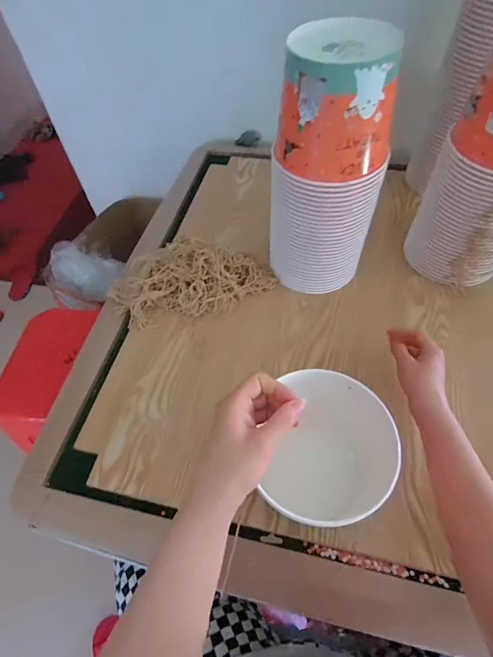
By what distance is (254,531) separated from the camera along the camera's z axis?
1.574ft

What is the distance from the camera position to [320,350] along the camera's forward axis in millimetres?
624

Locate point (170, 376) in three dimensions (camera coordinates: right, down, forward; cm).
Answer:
(-12.2, 7.8, 60.3)

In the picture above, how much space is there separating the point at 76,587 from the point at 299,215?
2.416 ft

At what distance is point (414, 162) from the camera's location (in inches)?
32.77

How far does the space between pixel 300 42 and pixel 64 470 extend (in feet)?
2.05

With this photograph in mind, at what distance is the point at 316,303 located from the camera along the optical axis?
2.148 ft

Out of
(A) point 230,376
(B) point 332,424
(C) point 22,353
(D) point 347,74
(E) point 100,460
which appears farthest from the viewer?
(C) point 22,353

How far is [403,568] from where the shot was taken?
453mm

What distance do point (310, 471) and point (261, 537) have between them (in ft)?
0.35

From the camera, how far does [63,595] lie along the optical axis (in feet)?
2.07

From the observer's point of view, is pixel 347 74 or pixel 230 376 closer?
pixel 347 74

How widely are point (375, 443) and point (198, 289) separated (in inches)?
14.76

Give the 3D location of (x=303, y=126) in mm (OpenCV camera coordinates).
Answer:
(70, -247, 453)

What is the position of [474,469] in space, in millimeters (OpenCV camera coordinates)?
(253, 157, 412)

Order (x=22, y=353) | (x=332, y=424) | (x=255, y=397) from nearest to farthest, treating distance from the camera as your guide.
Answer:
(x=255, y=397) < (x=332, y=424) < (x=22, y=353)

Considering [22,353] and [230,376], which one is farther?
[22,353]

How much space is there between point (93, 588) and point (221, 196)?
32.46 inches

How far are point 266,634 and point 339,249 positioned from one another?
1.984ft

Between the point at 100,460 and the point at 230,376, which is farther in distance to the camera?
the point at 230,376

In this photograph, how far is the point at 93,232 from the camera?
1.11 metres

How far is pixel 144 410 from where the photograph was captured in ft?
1.86

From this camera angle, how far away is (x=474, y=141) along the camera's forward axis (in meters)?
0.51
